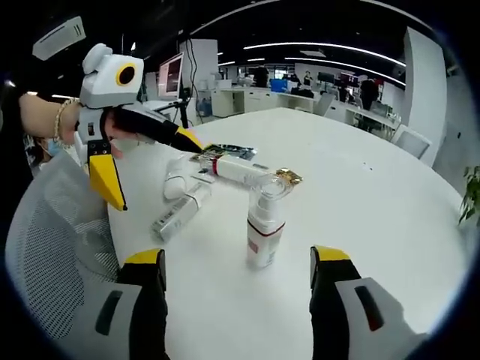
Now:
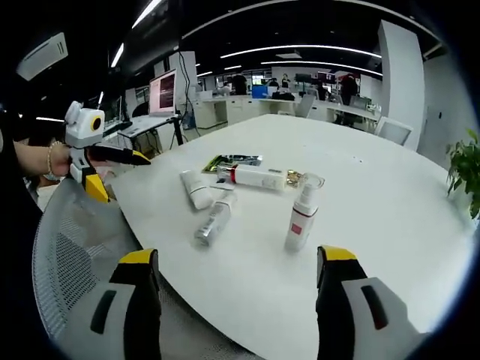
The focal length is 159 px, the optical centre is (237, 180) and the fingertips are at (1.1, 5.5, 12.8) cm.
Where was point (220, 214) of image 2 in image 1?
[182, 209]
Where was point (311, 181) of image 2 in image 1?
[271, 189]
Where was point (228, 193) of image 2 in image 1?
[202, 185]
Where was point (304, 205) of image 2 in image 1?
[260, 221]
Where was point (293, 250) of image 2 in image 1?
[254, 267]
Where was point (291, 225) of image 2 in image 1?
[248, 239]
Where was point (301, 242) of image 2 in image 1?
[261, 261]
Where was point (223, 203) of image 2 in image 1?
[191, 197]
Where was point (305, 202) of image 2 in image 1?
[263, 216]
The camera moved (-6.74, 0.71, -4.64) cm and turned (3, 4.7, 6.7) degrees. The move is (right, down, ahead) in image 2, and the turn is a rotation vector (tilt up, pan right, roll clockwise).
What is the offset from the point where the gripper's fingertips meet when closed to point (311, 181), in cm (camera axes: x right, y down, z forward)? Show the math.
In image 1: (271, 189)
Lens distortion: too large to triangulate
Depth by eye ~ 16.5 cm
Right of the camera ~ 8.3 cm
Down from the camera ~ 0.1 cm
From the fingertips = (right, down, depth) - fingertips = (8.3, 0.1, 16.5) - (1.1, 5.5, 12.8) = (7.2, -5.4, 3.7) cm
Would closing now pinch that exact spot? no
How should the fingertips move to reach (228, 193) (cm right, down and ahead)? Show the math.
In image 1: (202, 185)
Lens distortion: small
Corrected for the turn = (202, 185) rotated by (-3, -4.7, -6.7) degrees = (189, 198)
Parallax in x = 189 - 228 = -39 px
Pixels from centre = 189 - 237 = -48 px
Depth = (focal length * move right - pixels from centre * move ahead) / parallax = (159 * (-6.74) - (-48) * (-4.64)) / (-39) = (-1071.66 - 222.72) / (-39) = -1294.38 / (-39) = 33.2 cm
Right of the camera = (x - centre x) * depth / focal length = (228 - 237) * 33.2 / 159 = -1.9 cm
Down from the camera = (y - centre y) * depth / focal length = (193 - 180) * 33.2 / 159 = 2.7 cm
From the fingertips = (right, down, depth) - fingertips = (-1.9, 2.7, 33.2) - (1.1, 5.5, 12.8) = (-3.0, -2.8, 20.4) cm
Would closing now pinch that exact spot? no
